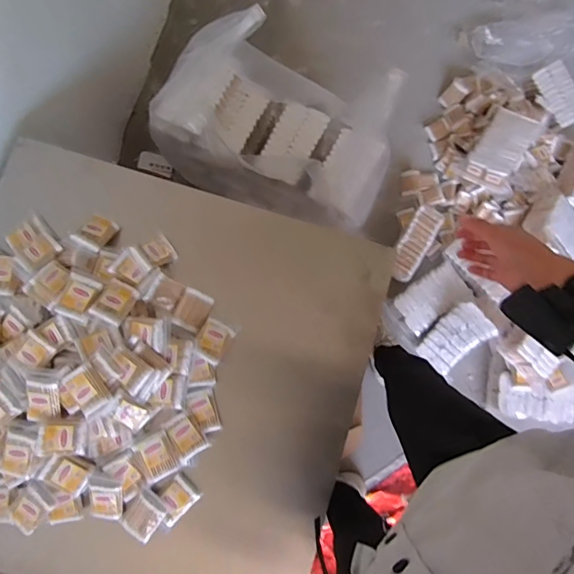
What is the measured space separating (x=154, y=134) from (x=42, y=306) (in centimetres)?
53.4

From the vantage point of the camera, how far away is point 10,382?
737 millimetres

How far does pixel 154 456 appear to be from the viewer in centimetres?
74.8

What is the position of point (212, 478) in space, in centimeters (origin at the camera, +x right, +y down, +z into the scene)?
(-14.8, 37.8, 86.2)

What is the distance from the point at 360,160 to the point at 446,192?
0.469m

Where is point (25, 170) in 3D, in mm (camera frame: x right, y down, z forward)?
(-516, -229, 858)

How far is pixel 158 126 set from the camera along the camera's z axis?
1.065 metres

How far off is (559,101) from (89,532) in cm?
170.0

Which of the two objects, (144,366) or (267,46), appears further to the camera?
(267,46)

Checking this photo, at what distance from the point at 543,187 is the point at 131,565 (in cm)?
139.5

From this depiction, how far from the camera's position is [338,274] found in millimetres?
839

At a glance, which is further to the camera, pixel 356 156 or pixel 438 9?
pixel 438 9

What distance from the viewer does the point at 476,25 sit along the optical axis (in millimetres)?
1493

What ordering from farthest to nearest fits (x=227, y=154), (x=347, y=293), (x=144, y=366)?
(x=227, y=154), (x=347, y=293), (x=144, y=366)

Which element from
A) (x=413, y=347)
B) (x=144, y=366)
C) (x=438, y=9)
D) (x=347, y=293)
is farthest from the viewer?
(x=438, y=9)

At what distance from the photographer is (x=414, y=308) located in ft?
4.079

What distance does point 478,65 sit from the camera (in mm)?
1425

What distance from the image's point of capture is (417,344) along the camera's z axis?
49.47 inches

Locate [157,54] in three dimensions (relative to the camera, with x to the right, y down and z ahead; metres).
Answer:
(-0.426, -0.767, 1.437)

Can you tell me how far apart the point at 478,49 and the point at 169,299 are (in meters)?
1.340

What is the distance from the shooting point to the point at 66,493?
2.439 feet

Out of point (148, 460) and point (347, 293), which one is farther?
point (347, 293)

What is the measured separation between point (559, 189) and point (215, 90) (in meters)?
1.018
